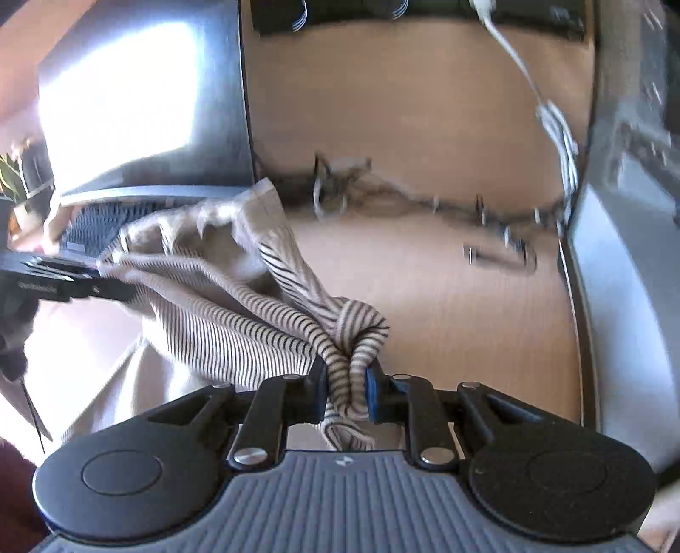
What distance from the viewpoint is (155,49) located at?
0.868 feet

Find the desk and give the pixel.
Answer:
(446, 298)

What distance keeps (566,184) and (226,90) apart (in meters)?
0.451

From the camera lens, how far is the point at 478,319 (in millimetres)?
316

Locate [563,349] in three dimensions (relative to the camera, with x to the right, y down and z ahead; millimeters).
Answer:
(228, 63, 271)

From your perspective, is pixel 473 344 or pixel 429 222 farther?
pixel 429 222

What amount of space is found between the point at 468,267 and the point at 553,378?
0.176 m

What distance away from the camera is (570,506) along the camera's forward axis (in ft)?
0.117

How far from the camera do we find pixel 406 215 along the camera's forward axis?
1.541 ft

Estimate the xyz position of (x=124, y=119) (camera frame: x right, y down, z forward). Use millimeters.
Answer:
(-332, -254, 346)

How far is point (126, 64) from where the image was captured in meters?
0.286

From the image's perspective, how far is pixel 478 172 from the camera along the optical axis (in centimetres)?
41.3

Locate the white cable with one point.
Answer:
[557, 132]

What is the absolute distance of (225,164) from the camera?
33.4 cm

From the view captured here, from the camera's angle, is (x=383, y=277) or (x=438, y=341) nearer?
(x=438, y=341)

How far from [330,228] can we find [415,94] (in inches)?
9.15

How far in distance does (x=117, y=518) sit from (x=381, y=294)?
33.6cm

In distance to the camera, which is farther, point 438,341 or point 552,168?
point 552,168

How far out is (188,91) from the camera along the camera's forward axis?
11.43 inches
